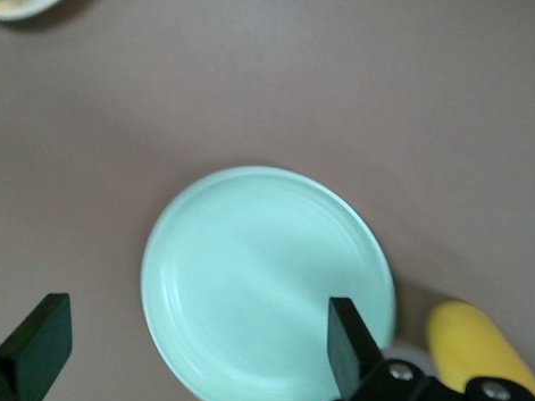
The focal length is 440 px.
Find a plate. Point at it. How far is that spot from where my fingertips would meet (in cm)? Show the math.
Where the fingertips would meet: pixel (203, 306), depth ≈ 16.4 cm
Plate: pixel (248, 255), depth ≈ 36.1 cm
Forward = object depth - fingertip depth = 36.1 - 16.4 = 19.7 cm
Right of the fingertips ≈ 2.4 cm
Down from the fingertips ≈ 3.0 cm
Total distance = √(forward² + right² + down²) = √(19.7² + 2.4² + 3.0²) = 20.1 cm
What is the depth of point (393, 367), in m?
0.104
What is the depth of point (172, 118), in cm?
38.7
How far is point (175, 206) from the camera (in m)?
0.360
